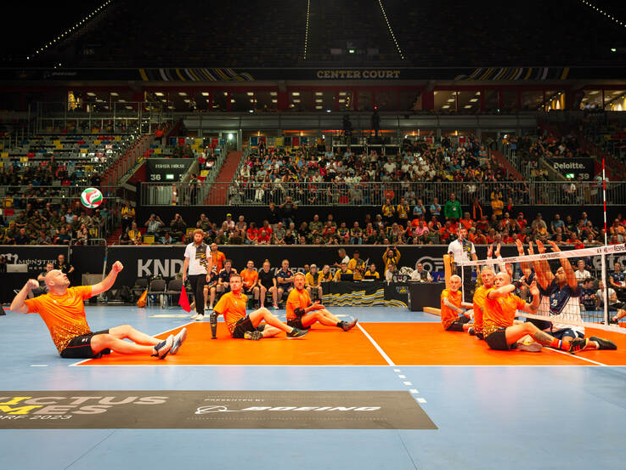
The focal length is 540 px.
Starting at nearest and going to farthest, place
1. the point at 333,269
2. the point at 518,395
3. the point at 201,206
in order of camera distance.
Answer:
1. the point at 518,395
2. the point at 333,269
3. the point at 201,206

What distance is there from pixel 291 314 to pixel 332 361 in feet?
12.3

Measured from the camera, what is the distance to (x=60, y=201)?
23.8 meters

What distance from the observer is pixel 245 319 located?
1014 centimetres

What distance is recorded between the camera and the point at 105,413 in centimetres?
472

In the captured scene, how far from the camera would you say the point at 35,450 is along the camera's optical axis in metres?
3.71

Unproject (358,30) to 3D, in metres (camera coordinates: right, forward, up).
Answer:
(3.54, 41.56, 15.81)

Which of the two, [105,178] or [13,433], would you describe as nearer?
[13,433]

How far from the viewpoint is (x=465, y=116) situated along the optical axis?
118ft

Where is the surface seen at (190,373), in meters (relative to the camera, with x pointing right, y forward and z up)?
(-1.51, 6.65, -1.70)

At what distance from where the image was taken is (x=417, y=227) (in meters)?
21.4

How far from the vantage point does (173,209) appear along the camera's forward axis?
23350 mm

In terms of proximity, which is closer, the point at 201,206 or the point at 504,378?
the point at 504,378

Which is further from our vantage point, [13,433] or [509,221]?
[509,221]

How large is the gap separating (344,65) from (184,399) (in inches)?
1342

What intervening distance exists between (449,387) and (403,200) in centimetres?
1774

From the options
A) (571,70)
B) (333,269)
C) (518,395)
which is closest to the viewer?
(518,395)

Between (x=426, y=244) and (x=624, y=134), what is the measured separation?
2161 centimetres

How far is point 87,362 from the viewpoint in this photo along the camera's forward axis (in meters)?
7.39

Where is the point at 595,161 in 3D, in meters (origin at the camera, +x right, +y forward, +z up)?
(15.26, 28.93, 3.99)

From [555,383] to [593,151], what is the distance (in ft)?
95.9

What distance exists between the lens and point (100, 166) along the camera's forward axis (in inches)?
1032

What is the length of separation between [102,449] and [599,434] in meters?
3.69
